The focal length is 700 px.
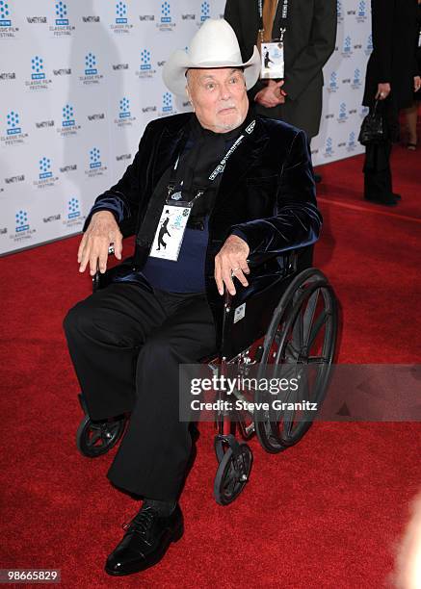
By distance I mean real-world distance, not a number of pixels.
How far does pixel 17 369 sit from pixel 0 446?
1.90 ft

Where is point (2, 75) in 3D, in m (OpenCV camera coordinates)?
(-1.20, -1.27, 4.04)

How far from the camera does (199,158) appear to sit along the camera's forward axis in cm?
235

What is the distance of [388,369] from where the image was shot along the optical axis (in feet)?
10.2

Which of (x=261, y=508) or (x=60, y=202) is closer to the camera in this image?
(x=261, y=508)

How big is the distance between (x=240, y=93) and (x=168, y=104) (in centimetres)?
300

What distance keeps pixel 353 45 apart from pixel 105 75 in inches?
123

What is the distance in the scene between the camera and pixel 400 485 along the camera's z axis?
2.35 metres

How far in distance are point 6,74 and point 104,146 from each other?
897 mm

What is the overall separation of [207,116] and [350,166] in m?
4.65

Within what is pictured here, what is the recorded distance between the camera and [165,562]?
201 centimetres

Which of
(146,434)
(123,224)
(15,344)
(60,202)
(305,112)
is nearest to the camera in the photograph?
(146,434)

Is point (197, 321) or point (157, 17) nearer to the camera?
point (197, 321)

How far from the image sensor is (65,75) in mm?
4359

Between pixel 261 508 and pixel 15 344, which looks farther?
pixel 15 344

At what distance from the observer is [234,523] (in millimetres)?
2166

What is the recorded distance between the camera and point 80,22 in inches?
171

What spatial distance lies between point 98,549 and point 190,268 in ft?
2.94

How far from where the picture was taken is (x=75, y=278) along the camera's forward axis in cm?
404

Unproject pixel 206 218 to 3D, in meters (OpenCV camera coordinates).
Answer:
(-0.01, -0.24, 2.23)

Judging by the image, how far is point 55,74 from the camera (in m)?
4.30

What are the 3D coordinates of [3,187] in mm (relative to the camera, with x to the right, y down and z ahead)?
(-1254, -650, 4230)

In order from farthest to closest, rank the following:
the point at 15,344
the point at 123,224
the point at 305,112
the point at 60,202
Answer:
the point at 60,202 > the point at 305,112 > the point at 15,344 > the point at 123,224
